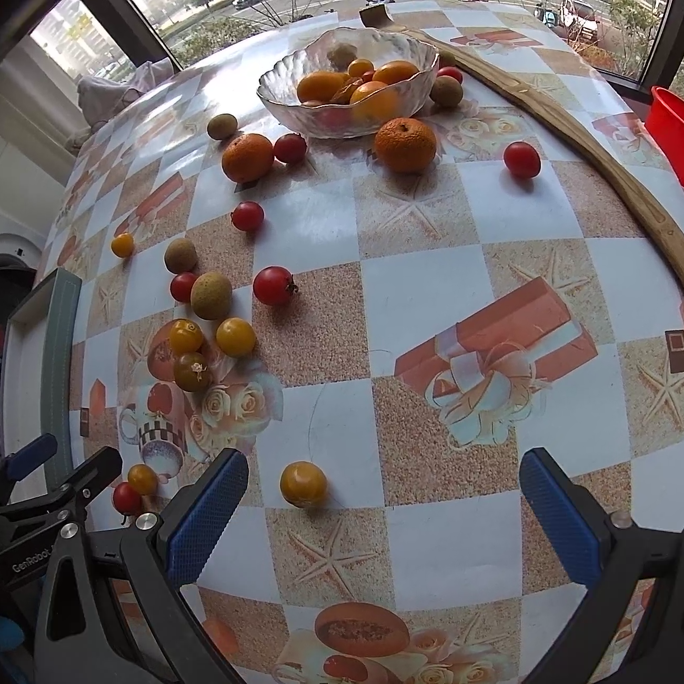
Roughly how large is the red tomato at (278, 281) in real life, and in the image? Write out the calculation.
Physical size: about 2.2 cm
Edges: (259, 301), (289, 271)
Size in the image = sqrt((289 - 259)^2 + (301 - 271)^2) = 42 px
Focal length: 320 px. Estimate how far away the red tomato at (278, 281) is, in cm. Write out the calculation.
Depth = focal length * physical size / size in the image = 320 * 2.2 / 42 = 16.8 cm
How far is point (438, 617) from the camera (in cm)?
12.8
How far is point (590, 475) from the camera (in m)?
0.131
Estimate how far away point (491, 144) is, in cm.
17.2
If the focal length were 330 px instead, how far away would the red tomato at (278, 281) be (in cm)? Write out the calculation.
Depth = focal length * physical size / size in the image = 330 * 2.2 / 42 = 17.3 cm
